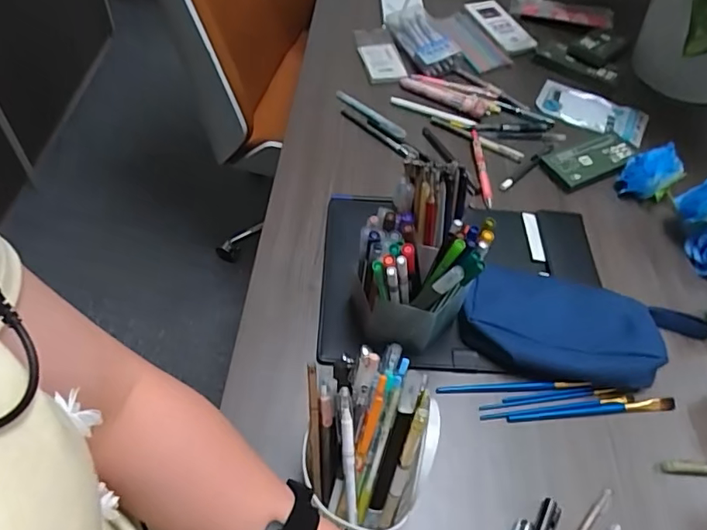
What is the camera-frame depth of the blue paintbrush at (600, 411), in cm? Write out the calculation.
Edges: (509, 416), (675, 403)
Actual size across the line of sight ≈ 17.0 cm
Size in the image = √((675 − 509)² + (416 − 403)²) = 167 px
Focal length ≈ 530 px
Distance = focal length × actual size / size in the image = 530 × 17.0 / 167 = 54.0 cm
